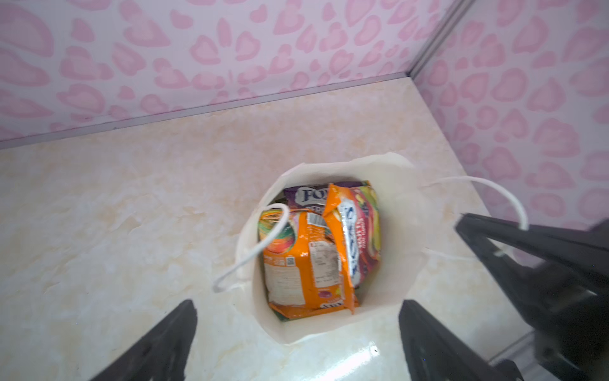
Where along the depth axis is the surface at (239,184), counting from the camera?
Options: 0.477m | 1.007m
0.477m
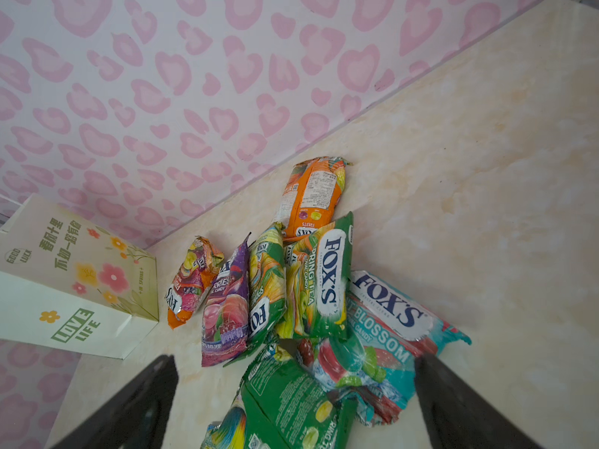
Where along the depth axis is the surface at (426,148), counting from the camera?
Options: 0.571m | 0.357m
0.357m
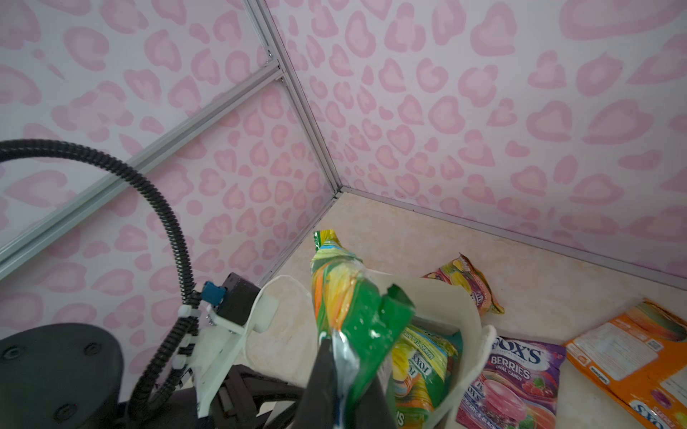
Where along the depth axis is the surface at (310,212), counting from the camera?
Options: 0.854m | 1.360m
0.854m
